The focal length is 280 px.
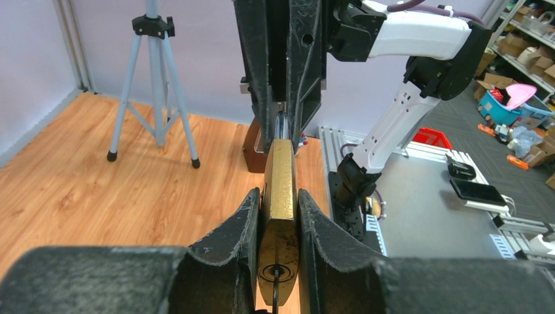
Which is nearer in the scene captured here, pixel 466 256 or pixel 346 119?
pixel 466 256

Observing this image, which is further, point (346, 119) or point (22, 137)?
point (346, 119)

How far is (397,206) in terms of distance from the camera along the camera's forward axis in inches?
30.01

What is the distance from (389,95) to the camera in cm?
86.3

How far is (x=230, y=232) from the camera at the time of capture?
0.290 ft

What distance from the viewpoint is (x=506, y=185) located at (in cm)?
247.3

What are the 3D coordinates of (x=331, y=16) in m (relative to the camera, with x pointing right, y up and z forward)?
(0.051, 0.148, 0.292)

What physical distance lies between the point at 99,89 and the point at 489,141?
3496 mm

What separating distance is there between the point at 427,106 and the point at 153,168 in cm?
59.6

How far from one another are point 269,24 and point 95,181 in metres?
0.58

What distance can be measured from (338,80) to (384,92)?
15.1 cm

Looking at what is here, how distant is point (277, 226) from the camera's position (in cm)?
9.3

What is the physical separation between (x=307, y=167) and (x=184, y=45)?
0.47m

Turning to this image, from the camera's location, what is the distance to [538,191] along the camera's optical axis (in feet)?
8.29

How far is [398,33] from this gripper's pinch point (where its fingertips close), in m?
0.32

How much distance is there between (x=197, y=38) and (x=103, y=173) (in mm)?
413

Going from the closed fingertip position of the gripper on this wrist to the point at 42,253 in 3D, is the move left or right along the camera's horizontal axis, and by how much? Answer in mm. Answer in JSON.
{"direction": "left", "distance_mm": 28}

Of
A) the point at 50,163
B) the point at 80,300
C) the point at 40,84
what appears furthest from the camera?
the point at 40,84

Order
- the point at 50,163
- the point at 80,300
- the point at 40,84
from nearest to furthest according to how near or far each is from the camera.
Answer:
the point at 80,300
the point at 50,163
the point at 40,84

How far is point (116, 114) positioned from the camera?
2.506 feet

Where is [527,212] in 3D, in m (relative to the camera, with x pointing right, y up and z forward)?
(1.975, -0.426, 2.259)

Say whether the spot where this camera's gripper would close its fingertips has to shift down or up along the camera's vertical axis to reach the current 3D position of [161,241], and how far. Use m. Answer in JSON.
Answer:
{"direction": "down", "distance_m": 0.139}

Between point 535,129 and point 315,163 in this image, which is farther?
point 535,129

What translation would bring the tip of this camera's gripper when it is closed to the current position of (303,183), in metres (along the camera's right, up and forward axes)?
(0.056, -0.045, 0.595)

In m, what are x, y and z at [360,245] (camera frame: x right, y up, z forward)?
(0.021, -0.023, 0.076)

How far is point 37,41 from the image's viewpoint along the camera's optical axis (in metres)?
0.65

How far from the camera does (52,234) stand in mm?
502
